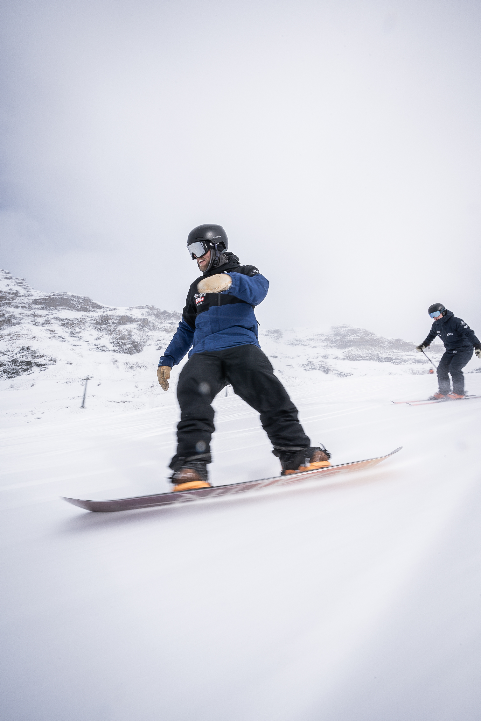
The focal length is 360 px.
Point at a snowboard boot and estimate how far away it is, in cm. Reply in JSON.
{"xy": [302, 459], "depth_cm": 179.2}
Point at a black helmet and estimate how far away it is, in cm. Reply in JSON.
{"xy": [207, 242], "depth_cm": 229.5}
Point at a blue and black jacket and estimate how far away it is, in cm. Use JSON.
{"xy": [219, 314], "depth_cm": 213.0}
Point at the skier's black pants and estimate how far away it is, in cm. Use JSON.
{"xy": [245, 386], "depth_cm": 199.2}
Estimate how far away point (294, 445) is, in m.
1.82
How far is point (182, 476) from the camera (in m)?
1.61
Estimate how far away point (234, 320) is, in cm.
212.4
